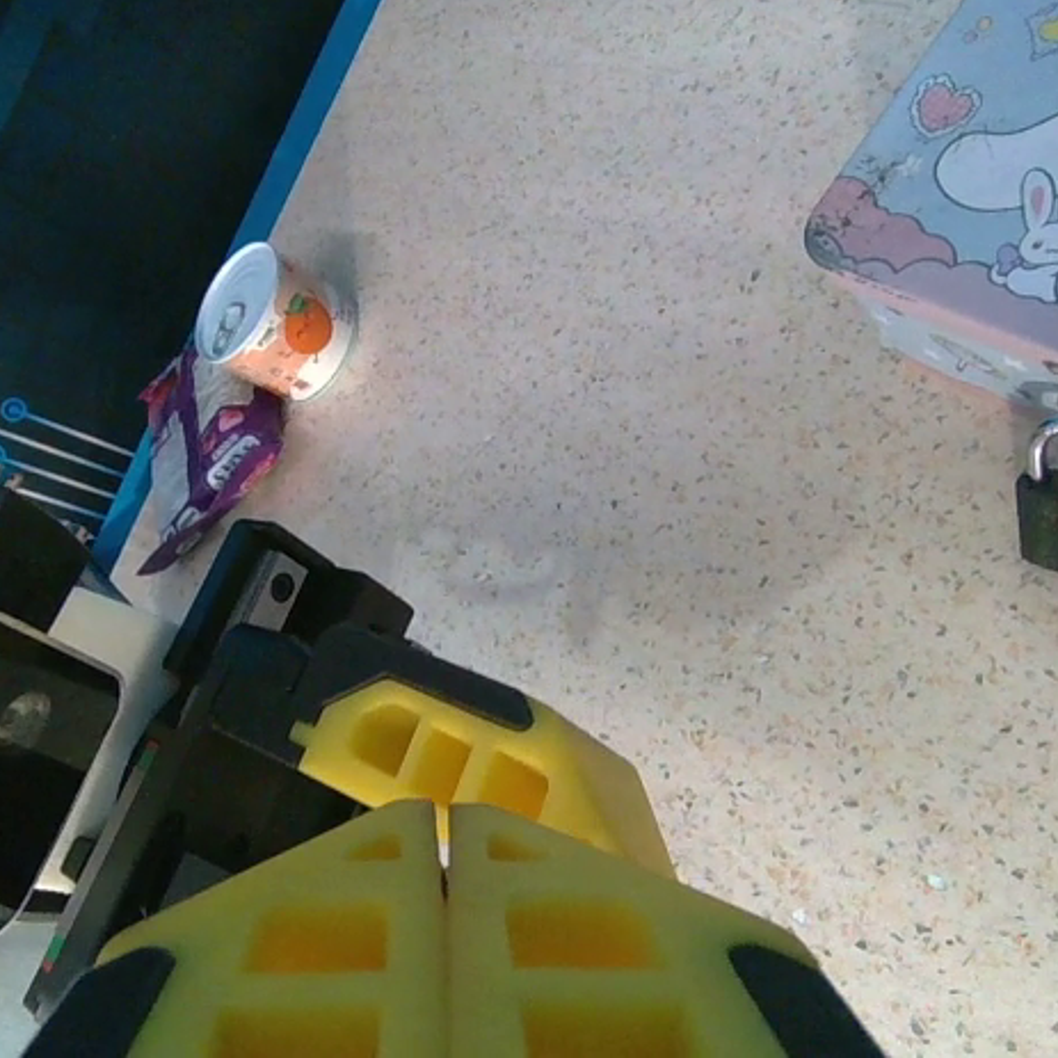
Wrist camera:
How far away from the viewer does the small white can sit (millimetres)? 494 millimeters
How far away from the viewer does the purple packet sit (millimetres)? 543 millimeters
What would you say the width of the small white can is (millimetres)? 94 millimeters
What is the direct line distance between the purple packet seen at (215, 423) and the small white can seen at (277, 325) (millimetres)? 83 millimeters
